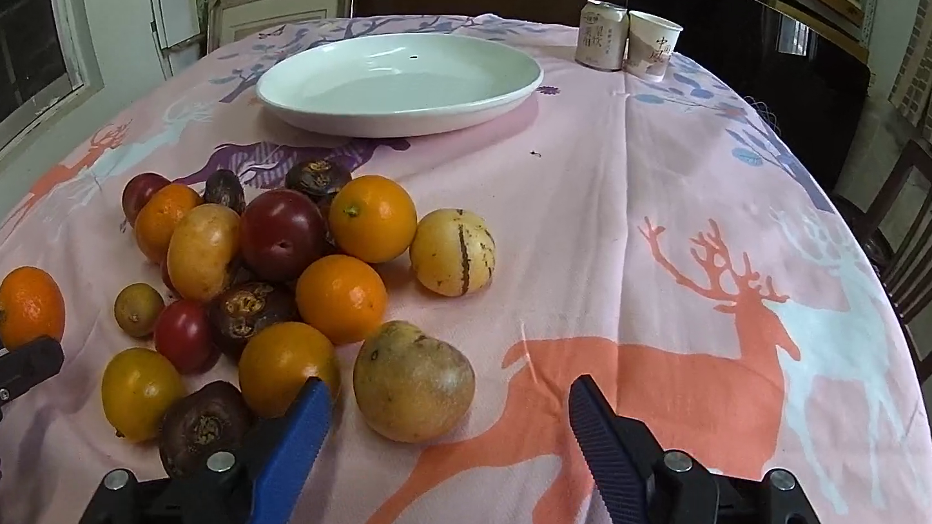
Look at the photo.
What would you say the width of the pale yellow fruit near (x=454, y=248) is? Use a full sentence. The true width of the pale yellow fruit near (x=454, y=248) is 1.4 inches.
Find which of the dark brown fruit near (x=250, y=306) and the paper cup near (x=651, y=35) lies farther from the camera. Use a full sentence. Comparing the paper cup near (x=651, y=35) and the dark brown fruit near (x=250, y=306), the more distant object is the paper cup.
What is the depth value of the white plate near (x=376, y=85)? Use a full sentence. From the look of it, the white plate near (x=376, y=85) is 13.7 inches from the camera.
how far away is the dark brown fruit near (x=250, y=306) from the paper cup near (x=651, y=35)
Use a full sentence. The Euclidean distance from the paper cup near (x=651, y=35) to the dark brown fruit near (x=250, y=306) measures 19.6 inches.
